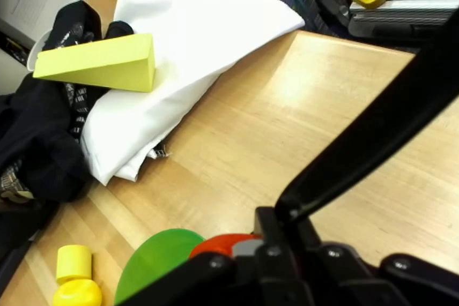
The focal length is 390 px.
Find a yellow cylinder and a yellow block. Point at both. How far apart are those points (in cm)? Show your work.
Yellow cylinder: pixel (74, 256), depth ~ 44.2 cm
Yellow block: pixel (110, 63), depth ~ 44.6 cm
Gap in the image plane ~ 22.2 cm
Depth gap = 44.6 - 44.2 = 0.4 cm
Total distance = sqrt(gap in the image plane**2 + depth gap**2) = sqrt(22.2**2 + 0.4**2) = 22.2 cm
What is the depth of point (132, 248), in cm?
43.4
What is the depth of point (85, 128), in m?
0.508
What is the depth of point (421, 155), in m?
0.287
